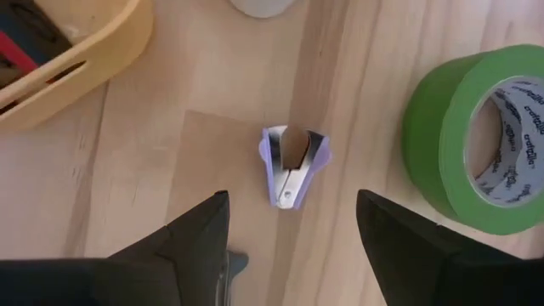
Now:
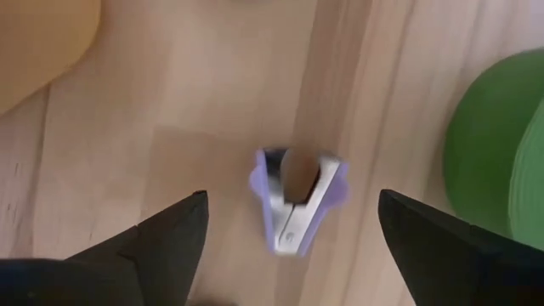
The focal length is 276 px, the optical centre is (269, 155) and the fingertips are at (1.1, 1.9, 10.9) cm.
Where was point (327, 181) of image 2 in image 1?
[314, 152]
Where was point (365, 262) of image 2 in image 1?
[345, 216]
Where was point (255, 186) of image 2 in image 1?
[261, 153]
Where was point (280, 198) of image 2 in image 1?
[279, 166]
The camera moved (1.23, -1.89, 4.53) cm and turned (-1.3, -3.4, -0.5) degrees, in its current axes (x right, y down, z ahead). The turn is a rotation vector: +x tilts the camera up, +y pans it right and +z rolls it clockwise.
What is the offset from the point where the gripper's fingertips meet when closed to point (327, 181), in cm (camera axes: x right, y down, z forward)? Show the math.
Same point in image 1: (314, 152)
Lens distortion: small
Corrected for the turn = (314, 152) rotated by (1.3, 3.4, 0.5) degrees = (331, 146)
Disparity in y = 146 - 181 = -35 px
Pixels from centre = 146 - 155 = -9 px
Depth = (focal length × move down - pixels from centre × move ahead) / disparity = (276 × (-1.89) - (-9) × 4.53) / (-35) = (-521.64 - (-40.77)) / (-35) = -480.87 / (-35) = 13.7 cm
Right of the camera = (x - centre x) × depth / focal length = (327 - 269) × 13.7 / 276 = 2.9 cm
Down from the camera = (y - centre y) × depth / focal length = (181 - 155) × 13.7 / 276 = 1.3 cm
From the fingertips = (right, down, depth) - fingertips = (2.9, 1.3, 13.7) - (1.1, 1.9, 10.9) = (1.8, -0.6, 2.8) cm
Between the fingers? no
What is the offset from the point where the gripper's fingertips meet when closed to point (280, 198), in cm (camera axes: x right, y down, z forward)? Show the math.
Same point in image 1: (279, 166)
Lens distortion: small
Corrected for the turn = (279, 166) rotated by (1.3, 3.4, 0.5) degrees = (295, 160)
Disparity in y = 160 - 198 = -38 px
Pixels from centre = 160 - 155 = 5 px
Depth = (focal length × move down - pixels from centre × move ahead) / disparity = (276 × (-1.89) - 5 × 4.53) / (-38) = (-521.64 - 22.65) / (-38) = -544.29 / (-38) = 14.3 cm
Right of the camera = (x - centre x) × depth / focal length = (280 - 269) × 14.3 / 276 = 0.6 cm
Down from the camera = (y - centre y) × depth / focal length = (198 - 155) × 14.3 / 276 = 2.2 cm
From the fingertips = (right, down, depth) - fingertips = (0.6, 2.2, 14.3) - (1.1, 1.9, 10.9) = (-0.5, 0.3, 3.4) cm
Between the fingers? no
